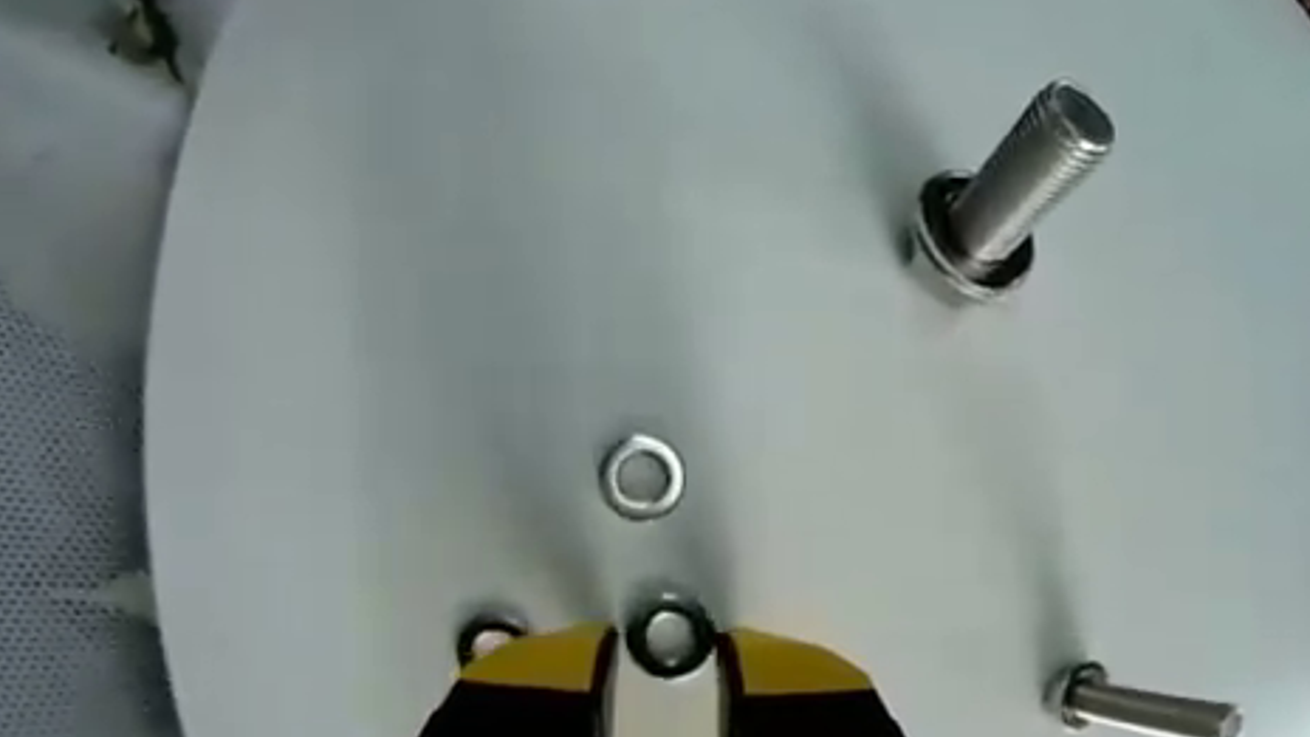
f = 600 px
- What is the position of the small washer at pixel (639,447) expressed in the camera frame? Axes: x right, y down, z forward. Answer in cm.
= (0.0, 1.7, 13.5)
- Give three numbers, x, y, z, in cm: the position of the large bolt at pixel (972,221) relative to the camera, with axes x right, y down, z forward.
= (7.9, -3.6, 12.4)
